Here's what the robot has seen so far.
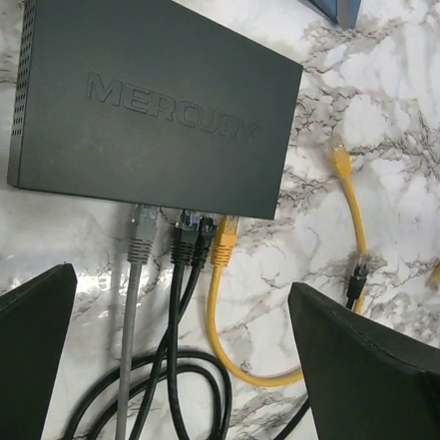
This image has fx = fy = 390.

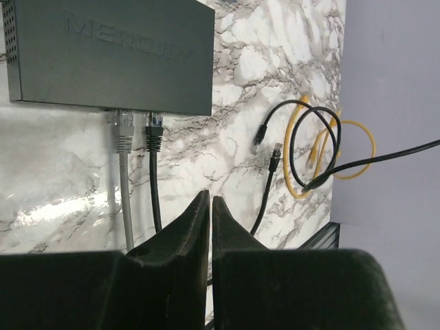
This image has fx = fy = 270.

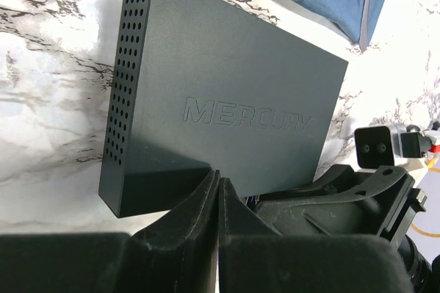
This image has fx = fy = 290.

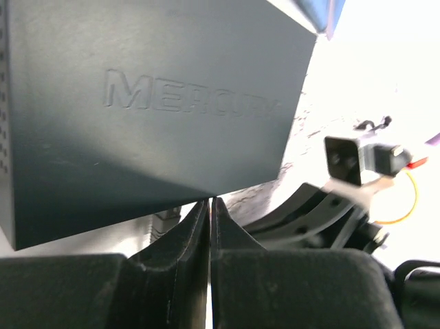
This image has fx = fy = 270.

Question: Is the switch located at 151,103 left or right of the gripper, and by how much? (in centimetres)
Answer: Left 1.9 cm

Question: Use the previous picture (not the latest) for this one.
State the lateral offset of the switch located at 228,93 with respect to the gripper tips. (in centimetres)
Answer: Right 0.6 cm

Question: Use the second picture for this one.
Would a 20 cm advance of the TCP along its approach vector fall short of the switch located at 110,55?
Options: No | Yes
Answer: No

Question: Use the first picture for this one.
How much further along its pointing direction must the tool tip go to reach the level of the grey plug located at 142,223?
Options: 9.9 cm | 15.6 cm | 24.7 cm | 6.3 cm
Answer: 6.3 cm

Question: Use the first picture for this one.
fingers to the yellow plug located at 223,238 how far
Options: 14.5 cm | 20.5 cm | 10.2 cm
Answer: 10.2 cm

